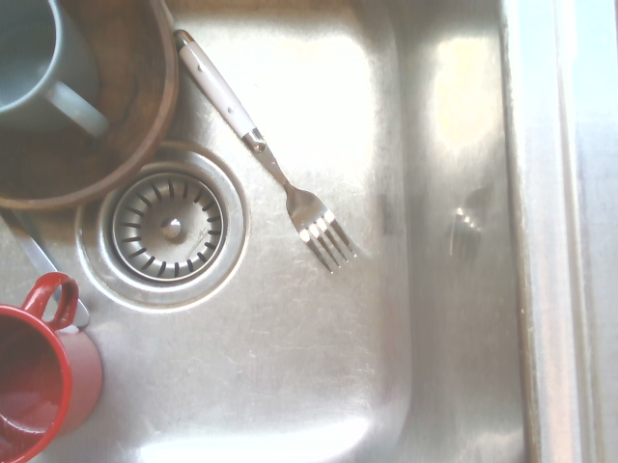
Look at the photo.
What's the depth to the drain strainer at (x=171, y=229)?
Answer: 428 millimeters
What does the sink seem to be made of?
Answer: Stainless steel
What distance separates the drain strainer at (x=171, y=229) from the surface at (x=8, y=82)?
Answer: 143 millimeters
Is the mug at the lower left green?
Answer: No, it's red
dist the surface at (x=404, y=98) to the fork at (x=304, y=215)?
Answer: 106 millimeters
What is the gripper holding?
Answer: No gripper is visible, and nothing is seen being held.
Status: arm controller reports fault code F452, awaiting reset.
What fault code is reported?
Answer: F452
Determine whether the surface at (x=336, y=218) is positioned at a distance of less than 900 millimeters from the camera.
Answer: yes
